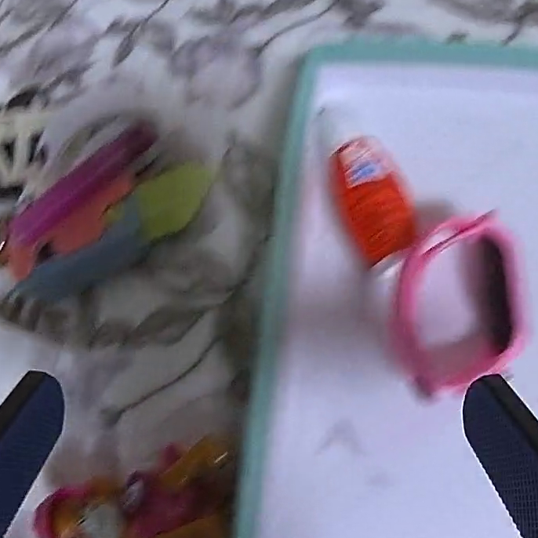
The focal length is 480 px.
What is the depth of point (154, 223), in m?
0.203
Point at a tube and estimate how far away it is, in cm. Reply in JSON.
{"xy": [372, 200], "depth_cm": 17.3}
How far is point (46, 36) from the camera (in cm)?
28.9
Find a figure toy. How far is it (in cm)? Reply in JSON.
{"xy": [125, 521], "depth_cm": 14.3}
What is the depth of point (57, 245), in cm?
20.1
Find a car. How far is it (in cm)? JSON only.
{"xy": [12, 153], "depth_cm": 21.0}
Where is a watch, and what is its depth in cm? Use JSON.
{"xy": [467, 302], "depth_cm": 16.9}
